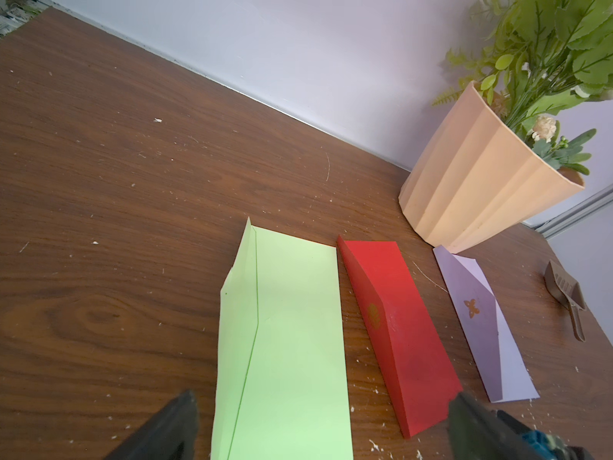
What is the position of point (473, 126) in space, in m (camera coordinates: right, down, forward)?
(0.219, -0.125, 0.335)

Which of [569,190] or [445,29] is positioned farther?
[445,29]

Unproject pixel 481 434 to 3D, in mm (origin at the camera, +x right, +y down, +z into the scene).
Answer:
(50, 55, 67)

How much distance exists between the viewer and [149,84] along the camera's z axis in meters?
0.37

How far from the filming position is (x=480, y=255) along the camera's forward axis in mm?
486

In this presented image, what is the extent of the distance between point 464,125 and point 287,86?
300 mm

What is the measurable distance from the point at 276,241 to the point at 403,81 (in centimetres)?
37.0

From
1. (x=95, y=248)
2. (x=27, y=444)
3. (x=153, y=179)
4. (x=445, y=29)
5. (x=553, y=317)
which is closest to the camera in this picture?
(x=27, y=444)

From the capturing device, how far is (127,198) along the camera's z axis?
0.27 metres

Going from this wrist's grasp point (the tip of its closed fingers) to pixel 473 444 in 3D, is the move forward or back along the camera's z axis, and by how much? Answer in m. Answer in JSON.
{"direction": "back", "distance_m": 0.020}

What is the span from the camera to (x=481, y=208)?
36.2 centimetres

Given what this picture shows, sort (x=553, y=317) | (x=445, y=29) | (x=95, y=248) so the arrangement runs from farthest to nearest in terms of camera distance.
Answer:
(x=553, y=317) → (x=445, y=29) → (x=95, y=248)

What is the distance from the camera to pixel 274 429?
7.76 inches

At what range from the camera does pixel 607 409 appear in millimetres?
386

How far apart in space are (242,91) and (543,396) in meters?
0.66

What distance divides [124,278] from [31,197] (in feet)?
0.33

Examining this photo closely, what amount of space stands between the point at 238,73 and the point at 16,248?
0.38 meters

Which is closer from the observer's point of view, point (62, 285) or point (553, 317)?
point (62, 285)

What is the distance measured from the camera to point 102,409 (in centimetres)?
17.0

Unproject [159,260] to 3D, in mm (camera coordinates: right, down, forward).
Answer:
(-132, 27, 241)

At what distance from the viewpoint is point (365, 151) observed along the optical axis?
52.8cm

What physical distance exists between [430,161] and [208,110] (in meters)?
0.34

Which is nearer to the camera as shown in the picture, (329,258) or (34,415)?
(34,415)

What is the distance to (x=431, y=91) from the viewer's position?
1.569ft

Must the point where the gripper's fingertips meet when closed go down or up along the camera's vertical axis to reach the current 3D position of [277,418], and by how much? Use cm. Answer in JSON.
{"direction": "down", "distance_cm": 8.6}

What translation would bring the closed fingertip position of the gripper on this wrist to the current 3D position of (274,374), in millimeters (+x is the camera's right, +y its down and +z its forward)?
(-33, 62, 130)

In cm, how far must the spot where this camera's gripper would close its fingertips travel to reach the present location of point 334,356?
17.5
